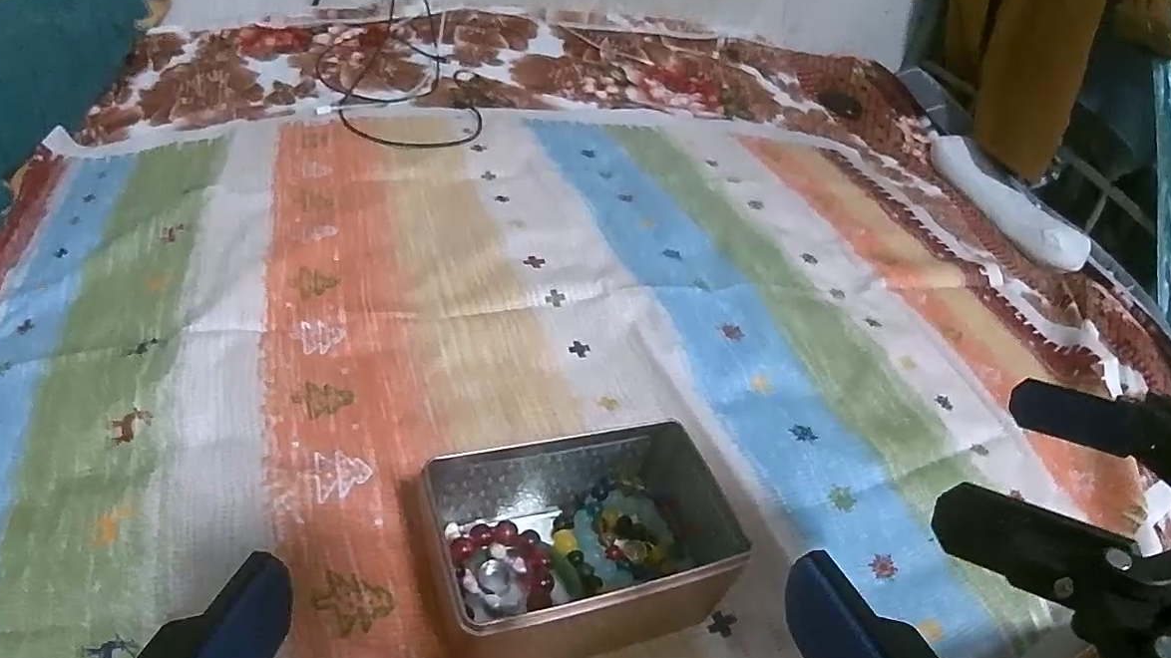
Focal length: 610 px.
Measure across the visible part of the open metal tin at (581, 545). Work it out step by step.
True span ~ 11.1 cm
Edge pixels: (556, 437), (606, 652)
Span in the image = sqrt((606 - 556)**2 + (652 - 437)**2) = 221 px
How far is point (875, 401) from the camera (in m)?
0.466
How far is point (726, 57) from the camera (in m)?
1.036
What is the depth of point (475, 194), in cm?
60.3
